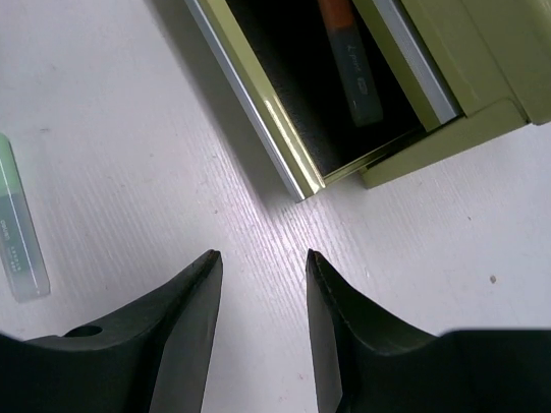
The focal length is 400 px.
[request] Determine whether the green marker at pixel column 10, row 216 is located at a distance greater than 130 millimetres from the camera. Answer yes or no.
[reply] yes
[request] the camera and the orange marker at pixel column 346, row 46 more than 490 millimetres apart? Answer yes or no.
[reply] no
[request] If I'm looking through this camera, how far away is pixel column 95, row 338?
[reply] about 69 millimetres
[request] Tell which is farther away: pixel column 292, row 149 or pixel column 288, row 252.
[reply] pixel column 288, row 252
